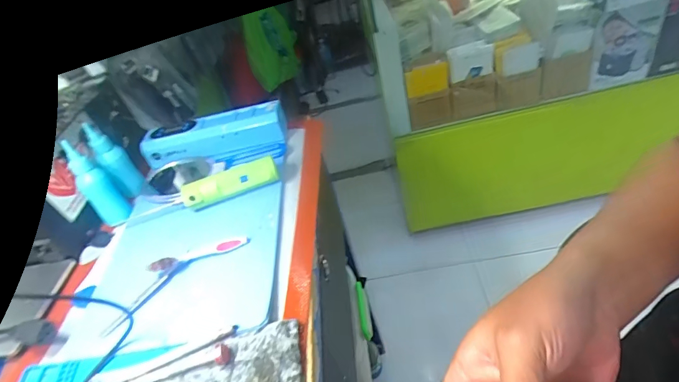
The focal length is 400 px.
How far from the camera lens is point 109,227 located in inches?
20.33

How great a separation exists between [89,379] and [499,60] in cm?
109.3

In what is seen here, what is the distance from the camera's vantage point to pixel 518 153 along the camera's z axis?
1.215 meters

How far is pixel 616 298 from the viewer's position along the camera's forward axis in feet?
0.830

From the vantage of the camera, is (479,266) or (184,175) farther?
(479,266)

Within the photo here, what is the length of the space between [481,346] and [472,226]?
48.07 inches

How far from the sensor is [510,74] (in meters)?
1.030

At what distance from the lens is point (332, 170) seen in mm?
2407

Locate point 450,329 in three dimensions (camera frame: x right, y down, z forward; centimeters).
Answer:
(39.3, 48.9, 139.8)

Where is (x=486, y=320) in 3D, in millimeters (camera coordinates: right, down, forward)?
(94, 83, 254)

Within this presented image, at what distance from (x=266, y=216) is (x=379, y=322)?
100.2 cm

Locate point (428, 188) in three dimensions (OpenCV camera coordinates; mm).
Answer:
(290, -7, 1286)

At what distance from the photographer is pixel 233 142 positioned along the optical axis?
0.569m

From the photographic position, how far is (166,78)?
830mm

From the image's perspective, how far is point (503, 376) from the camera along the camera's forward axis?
220 mm

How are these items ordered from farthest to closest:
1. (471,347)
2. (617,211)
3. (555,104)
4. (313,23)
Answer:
1. (313,23)
2. (555,104)
3. (617,211)
4. (471,347)

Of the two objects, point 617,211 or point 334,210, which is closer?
point 617,211

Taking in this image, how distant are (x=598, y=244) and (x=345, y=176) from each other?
144.3 centimetres

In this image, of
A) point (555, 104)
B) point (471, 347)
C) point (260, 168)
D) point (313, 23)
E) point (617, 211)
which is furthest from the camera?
point (313, 23)

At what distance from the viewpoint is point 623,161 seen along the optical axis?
1232 mm

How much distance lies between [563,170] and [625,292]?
44.82 inches

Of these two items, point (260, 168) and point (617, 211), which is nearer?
point (617, 211)

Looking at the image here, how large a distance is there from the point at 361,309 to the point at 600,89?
93.1cm
